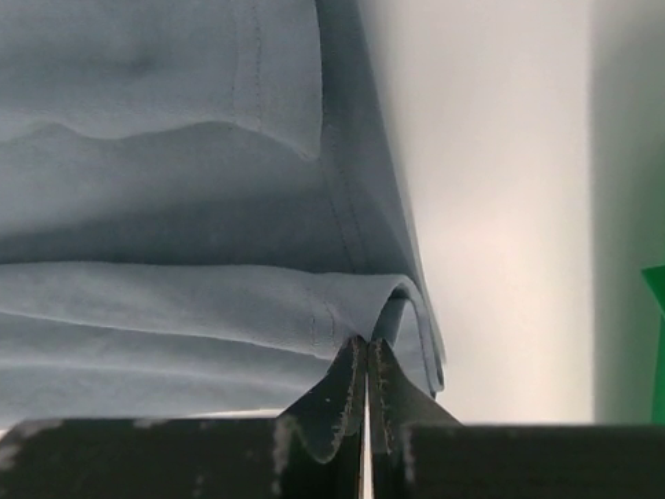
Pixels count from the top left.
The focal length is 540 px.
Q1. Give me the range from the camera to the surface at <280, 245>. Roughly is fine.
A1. The depth is 18 cm.

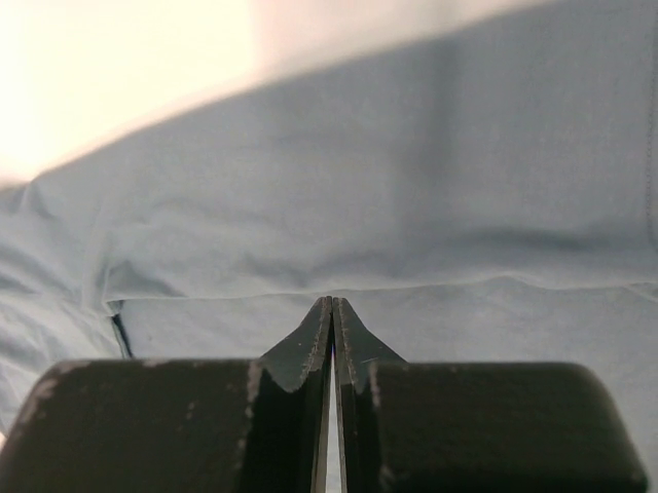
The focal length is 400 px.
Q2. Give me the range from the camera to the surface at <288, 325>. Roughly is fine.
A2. The depth is 29 cm.

